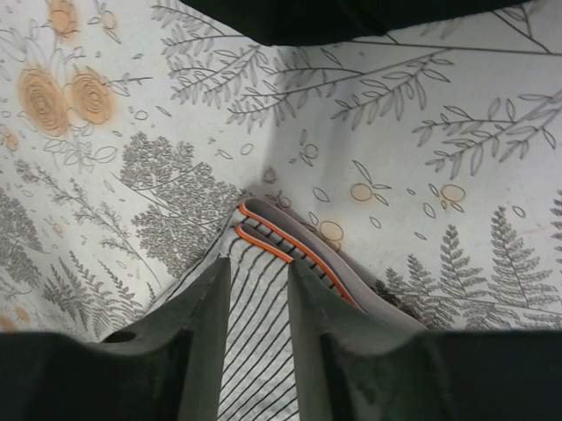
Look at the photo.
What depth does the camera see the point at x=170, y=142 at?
Around 18.5 cm.
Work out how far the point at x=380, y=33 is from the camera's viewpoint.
Around 12.7 cm.
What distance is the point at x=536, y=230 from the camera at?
Around 13.8 cm.
